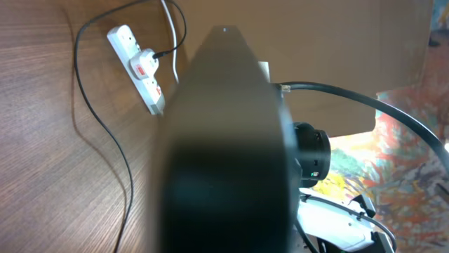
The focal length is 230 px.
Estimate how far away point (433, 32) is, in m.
1.844
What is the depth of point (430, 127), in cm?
217.9
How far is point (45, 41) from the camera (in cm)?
31.1
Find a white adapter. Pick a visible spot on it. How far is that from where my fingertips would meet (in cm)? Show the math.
Where the fingertips would meet: pixel (222, 207), depth ~ 9.5 cm
White adapter: pixel (141, 65), depth ~ 45.1 cm
Ahead = object depth - fingertip depth = 45.1 - 9.5 = 35.6 cm
Right of the fingertips ~ -16.5 cm
Down from the fingertips ~ -15.6 cm
Distance = sqrt(ahead**2 + right**2 + down**2) = sqrt(35.6**2 + (-16.5)**2 + (-15.6)**2) = 42.2 cm
